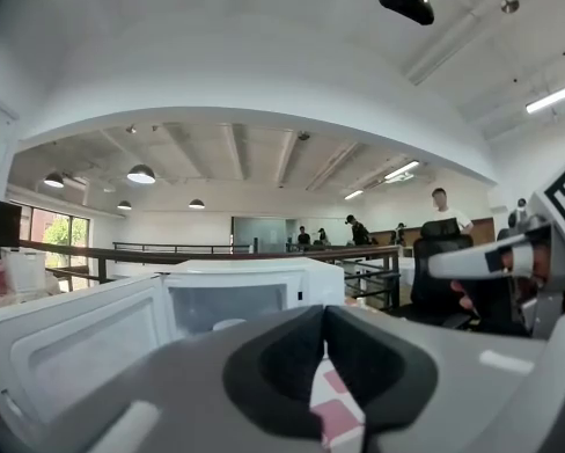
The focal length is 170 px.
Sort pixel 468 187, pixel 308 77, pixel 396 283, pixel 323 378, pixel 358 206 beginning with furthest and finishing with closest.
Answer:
pixel 358 206
pixel 468 187
pixel 308 77
pixel 396 283
pixel 323 378

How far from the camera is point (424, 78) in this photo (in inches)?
64.45

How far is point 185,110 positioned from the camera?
1.418 m

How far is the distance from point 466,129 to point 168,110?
4903mm

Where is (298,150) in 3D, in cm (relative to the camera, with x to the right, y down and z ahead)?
(41.1, -227.3, 492.5)

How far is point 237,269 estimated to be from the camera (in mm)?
468

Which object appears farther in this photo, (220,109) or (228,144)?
(228,144)

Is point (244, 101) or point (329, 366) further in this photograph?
point (244, 101)

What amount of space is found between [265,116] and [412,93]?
2.434 metres

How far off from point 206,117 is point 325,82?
135.2 cm

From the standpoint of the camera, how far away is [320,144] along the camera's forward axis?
453.2 cm

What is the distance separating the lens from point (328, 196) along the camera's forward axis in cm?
659.7

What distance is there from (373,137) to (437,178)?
4692mm

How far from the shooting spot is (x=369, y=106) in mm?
1667

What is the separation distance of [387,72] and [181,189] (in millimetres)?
6733

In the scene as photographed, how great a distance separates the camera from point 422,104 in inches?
72.84

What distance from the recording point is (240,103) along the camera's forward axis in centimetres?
144.1

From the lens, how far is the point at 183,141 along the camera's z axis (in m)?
4.445

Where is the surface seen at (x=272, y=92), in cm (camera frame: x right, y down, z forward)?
(-14.9, -132.9, 149.8)

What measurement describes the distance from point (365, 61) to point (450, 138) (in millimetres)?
1932

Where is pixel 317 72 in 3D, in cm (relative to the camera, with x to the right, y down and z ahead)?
(33.1, -180.0, 160.0)

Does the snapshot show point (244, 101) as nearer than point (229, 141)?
Yes

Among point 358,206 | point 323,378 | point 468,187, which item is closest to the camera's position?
point 323,378
